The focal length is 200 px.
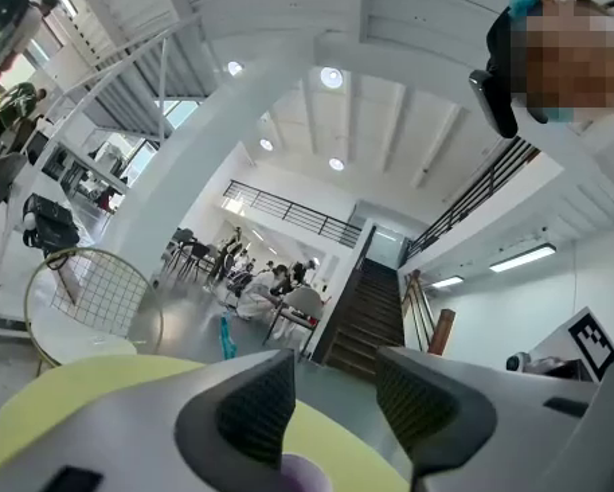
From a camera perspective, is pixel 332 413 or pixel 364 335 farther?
pixel 364 335

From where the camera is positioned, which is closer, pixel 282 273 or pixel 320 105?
pixel 282 273

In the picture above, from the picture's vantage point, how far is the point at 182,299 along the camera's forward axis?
2489 millimetres

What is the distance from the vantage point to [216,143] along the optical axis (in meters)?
1.00

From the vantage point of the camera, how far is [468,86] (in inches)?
36.78

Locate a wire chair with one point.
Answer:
(94, 299)

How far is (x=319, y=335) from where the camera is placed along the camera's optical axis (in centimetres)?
230.4

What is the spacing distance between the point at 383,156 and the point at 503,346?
644.3 cm

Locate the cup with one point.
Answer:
[307, 485]

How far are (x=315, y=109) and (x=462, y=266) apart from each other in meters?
6.21

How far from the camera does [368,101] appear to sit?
491.5 cm

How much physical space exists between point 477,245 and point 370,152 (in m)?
5.35

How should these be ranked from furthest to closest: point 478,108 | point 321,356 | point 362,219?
point 362,219 → point 321,356 → point 478,108

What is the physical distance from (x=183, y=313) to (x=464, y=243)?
3.85 meters

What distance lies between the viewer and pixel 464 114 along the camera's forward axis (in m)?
3.69

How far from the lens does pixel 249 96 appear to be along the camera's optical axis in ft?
3.38

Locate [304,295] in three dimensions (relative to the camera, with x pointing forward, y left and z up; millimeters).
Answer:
(2095, 33, -512)

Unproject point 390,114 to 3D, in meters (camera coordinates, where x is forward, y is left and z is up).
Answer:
(4.963, -2.283, 3.807)

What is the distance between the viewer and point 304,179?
7.58 m
